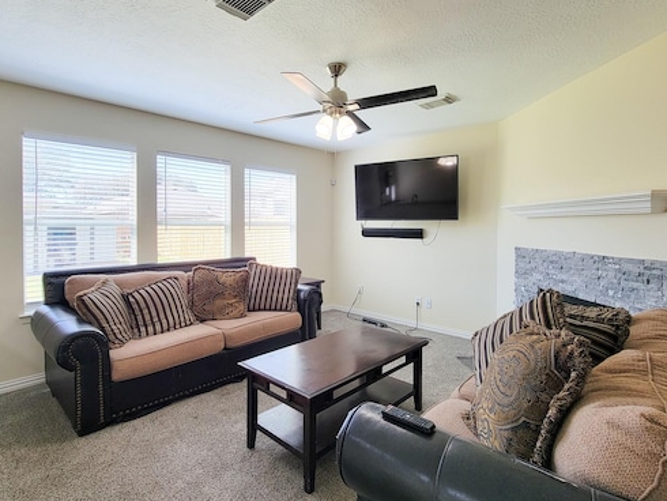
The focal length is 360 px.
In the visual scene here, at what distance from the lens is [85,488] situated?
179 centimetres

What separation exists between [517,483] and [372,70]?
2566 millimetres

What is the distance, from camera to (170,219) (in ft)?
12.2

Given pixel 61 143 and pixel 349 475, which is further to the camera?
pixel 61 143

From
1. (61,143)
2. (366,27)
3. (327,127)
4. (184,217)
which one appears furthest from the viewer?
(184,217)

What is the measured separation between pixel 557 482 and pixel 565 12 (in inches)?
87.7

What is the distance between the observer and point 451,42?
2265mm

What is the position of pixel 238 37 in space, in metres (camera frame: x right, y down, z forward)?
(-0.58, -1.31, 2.08)

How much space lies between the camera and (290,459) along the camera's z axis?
6.96 ft

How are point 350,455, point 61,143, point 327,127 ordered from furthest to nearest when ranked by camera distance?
point 61,143 → point 327,127 → point 350,455

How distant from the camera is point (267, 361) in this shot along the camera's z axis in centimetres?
223

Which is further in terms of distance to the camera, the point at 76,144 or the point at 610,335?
the point at 76,144

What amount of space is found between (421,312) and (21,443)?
4.08 meters

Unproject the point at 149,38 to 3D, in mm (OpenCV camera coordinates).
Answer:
(-1149, -1319, 2062)

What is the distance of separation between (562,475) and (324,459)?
1515 millimetres

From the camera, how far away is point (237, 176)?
14.1 feet

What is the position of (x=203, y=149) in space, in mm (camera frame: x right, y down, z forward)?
(-1502, -1174, 3940)

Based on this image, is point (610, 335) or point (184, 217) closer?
point (610, 335)

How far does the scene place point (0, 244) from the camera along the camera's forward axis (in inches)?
104

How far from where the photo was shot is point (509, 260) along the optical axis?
3961 millimetres

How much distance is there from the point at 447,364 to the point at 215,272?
2364 millimetres

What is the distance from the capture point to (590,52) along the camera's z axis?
2437 millimetres

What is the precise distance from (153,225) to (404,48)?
2.86 m
